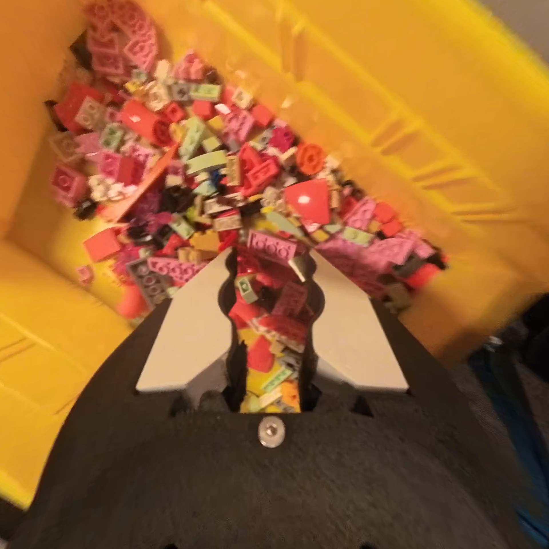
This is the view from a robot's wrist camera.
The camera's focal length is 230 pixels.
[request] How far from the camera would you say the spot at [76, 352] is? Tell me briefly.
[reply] From where the picture was taken, the spot at [76, 352] is about 14.6 centimetres away.
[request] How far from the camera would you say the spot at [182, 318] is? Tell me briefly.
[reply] From where the picture was taken, the spot at [182, 318] is about 8.4 centimetres away.
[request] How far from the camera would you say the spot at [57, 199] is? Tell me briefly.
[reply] From where the picture was taken, the spot at [57, 199] is about 15.7 centimetres away.
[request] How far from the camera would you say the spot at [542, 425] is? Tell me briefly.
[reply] From where the picture was taken, the spot at [542, 425] is about 86.9 centimetres away.
